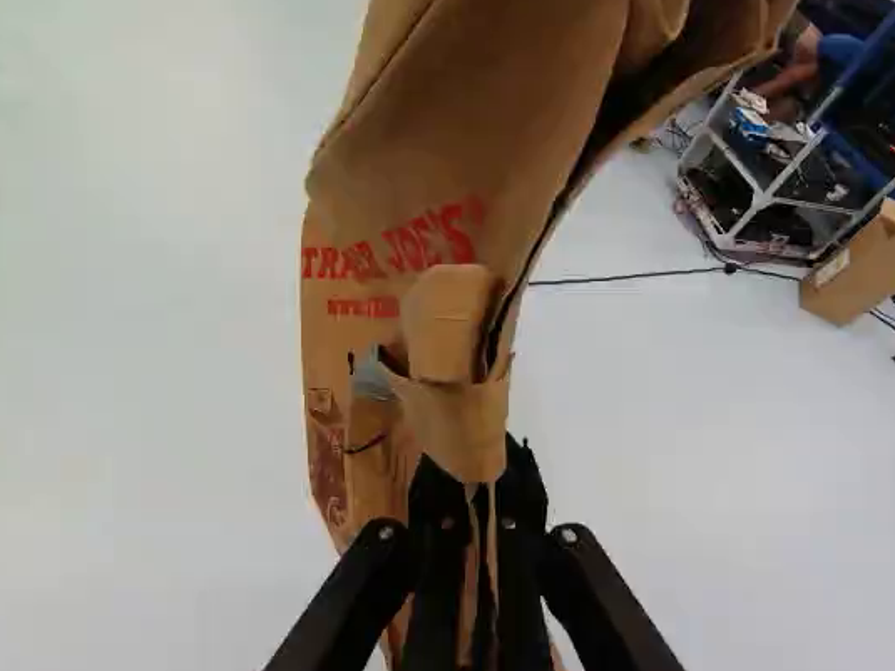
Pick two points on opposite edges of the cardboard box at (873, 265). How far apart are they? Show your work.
True span ≈ 27.1 cm
Edges: (855, 234), (890, 293)
Span in pixels = sqrt((890 - 855)^2 + (293 - 234)^2) = 69 px
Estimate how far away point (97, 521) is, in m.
0.764
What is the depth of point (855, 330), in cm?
170.1
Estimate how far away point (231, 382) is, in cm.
97.9
